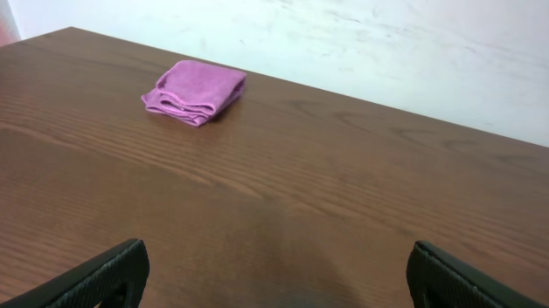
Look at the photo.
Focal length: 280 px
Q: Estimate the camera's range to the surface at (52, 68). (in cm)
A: 48 centimetres
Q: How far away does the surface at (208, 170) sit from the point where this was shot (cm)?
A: 35 centimetres
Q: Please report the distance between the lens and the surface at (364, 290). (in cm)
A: 26 centimetres
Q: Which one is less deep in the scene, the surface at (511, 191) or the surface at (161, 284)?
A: the surface at (161, 284)
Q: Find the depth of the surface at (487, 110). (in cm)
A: 59 centimetres
